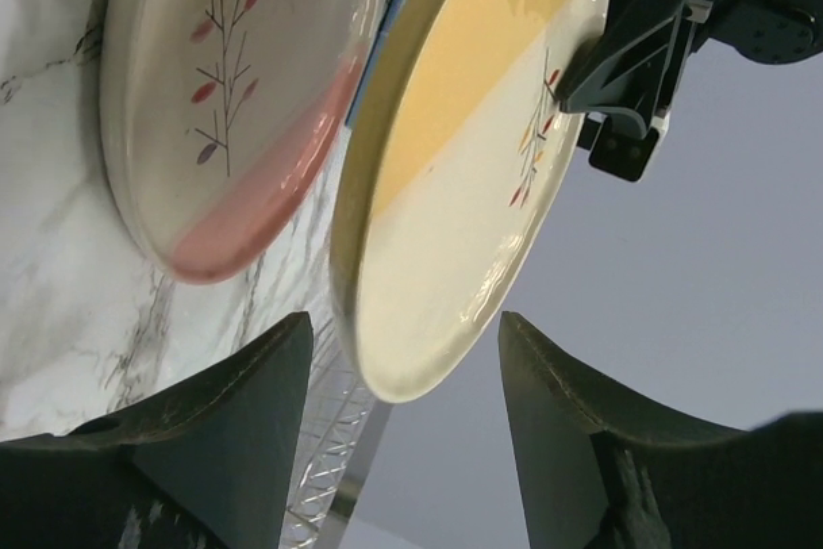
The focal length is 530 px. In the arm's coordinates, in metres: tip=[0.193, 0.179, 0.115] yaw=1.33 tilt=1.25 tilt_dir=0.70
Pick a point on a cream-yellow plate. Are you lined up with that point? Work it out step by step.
Cream-yellow plate: at (462, 146)
Spot straight below the gripper: (73, 187)
Error right in the picture ≈ 0.064 m
Error up in the picture ≈ -0.033 m (as if seen from straight overhead; perspective puts the point's pixel above the landing spot)
Picture right, in the arm's axes = (cos(yaw), sin(yaw)) = (cos(1.33), sin(1.33)) = (0.238, 0.971)
Picture up, in the arm's axes = (-sin(yaw), cos(yaw)) = (-0.971, 0.238)
Move = error right * picture right + error up * picture up = 0.064 * (0.238, 0.971) + (-0.033) * (-0.971, 0.238) = (0.047, 0.054) m
New position = tip + move = (0.193, 0.179) + (0.047, 0.054) = (0.240, 0.233) m
Distance to move = sqrt(0.047^2 + 0.054^2) = 0.072 m
Lined up (within 0.02 m)? 0.072 >= 0.02, so no
